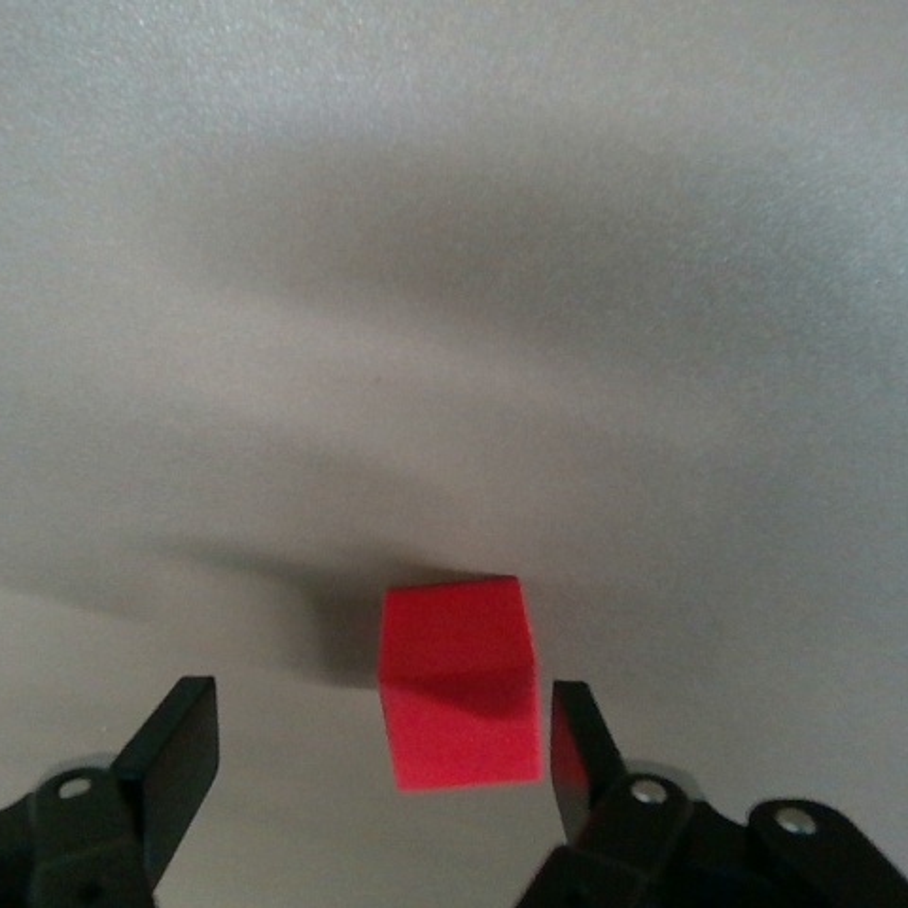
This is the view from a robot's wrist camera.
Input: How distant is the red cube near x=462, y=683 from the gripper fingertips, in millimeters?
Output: 27
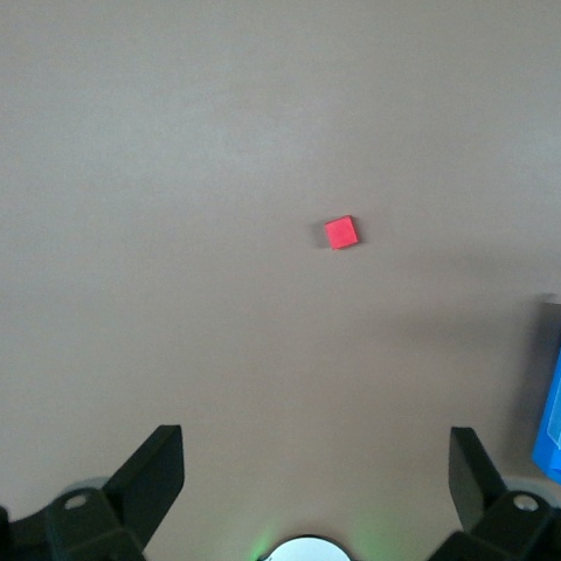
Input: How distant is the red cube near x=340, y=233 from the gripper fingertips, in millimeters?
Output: 441
